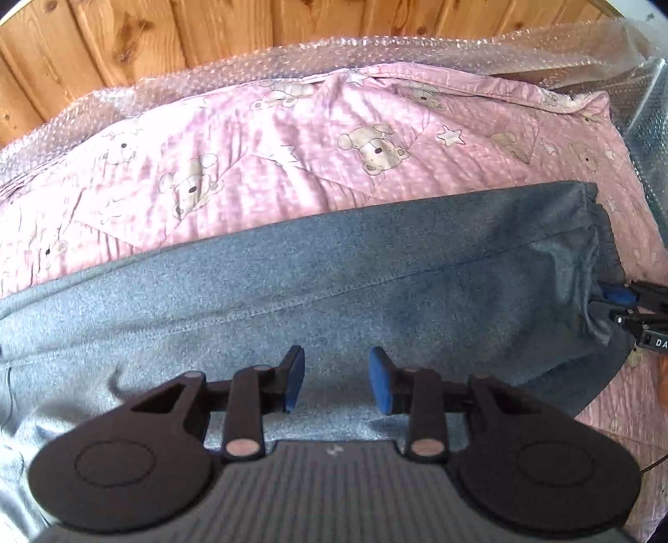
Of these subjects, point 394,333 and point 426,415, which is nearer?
point 426,415

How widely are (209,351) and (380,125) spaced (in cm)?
24.4

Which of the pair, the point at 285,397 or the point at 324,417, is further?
the point at 324,417

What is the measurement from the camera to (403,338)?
21.1 cm

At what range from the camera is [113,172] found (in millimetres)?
228

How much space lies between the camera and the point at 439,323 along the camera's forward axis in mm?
218

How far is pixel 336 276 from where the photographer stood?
0.23m

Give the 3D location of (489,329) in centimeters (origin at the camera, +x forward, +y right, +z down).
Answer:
(22.0, 11.7, 3.5)

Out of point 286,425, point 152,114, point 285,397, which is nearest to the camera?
point 285,397

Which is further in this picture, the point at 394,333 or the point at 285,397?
the point at 394,333

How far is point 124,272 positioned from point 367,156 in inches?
8.79

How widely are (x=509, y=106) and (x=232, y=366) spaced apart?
0.42 m

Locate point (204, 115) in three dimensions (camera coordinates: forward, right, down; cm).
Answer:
(25.0, -12.7, -16.2)

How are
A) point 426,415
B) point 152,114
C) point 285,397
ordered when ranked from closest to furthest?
point 426,415, point 285,397, point 152,114

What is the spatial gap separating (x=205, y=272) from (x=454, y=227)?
194mm

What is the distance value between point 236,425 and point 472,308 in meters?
0.20

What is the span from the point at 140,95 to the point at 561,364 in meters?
0.47

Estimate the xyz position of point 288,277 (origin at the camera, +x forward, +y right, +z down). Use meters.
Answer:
(0.221, -0.034, -0.005)

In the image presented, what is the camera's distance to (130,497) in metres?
0.04

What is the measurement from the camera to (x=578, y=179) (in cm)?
29.3

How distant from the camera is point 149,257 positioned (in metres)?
0.21

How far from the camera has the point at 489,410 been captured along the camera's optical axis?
2.77 inches

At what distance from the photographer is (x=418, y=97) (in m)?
0.29
